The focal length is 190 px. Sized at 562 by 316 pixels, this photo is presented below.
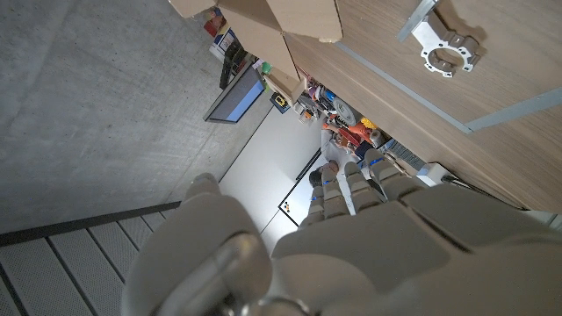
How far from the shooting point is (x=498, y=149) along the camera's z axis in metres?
0.327

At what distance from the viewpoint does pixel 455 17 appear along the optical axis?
21.1 centimetres

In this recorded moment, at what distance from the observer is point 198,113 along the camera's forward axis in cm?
161.3

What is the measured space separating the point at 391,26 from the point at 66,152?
4.994 ft

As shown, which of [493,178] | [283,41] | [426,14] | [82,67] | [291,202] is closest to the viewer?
[426,14]

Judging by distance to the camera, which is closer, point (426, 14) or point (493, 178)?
point (426, 14)

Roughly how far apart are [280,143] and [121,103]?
1625mm

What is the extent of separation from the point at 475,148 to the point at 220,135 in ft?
6.544

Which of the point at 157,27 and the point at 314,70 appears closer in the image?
the point at 314,70

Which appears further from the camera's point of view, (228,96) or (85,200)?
(85,200)

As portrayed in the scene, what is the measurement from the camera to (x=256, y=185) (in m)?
2.529

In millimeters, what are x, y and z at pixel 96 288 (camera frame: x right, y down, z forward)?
(-1078, 643, 1129)

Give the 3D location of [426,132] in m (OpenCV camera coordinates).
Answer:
(0.333, -0.076, 0.449)

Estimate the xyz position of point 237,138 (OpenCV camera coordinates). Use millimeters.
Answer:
(-541, -331, 2369)

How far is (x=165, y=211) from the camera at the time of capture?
1.960 m

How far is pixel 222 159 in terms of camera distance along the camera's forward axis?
2.394 meters

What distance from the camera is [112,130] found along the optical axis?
1163 millimetres

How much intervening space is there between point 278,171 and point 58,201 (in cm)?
183.3

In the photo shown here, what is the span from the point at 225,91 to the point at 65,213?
1304mm

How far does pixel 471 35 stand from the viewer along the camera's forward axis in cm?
21.5

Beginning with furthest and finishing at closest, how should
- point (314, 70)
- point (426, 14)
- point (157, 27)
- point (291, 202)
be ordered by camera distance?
point (291, 202) → point (157, 27) → point (314, 70) → point (426, 14)

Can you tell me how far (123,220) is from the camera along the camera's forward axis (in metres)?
1.579

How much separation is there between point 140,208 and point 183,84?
1.150 meters
